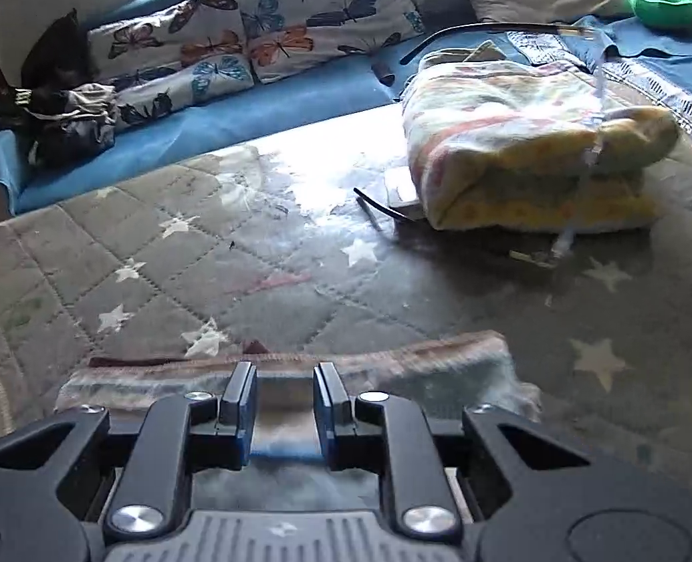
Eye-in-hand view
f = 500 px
[request] Report the depth value at point (386,220). Use centimetres.
[reply] Approximately 29.6 cm.
[request] From where this photo was taken, how far away is point (38,61) (centimetres)?
[reply] Approximately 148.6 cm.
[request] Point (265,478): less than 10 cm from camera? Yes or no?
[reply] No.
[request] What depth would a depth sensor at the camera report for point (358,101) (centimetres)?
[reply] Approximately 122.8 cm.
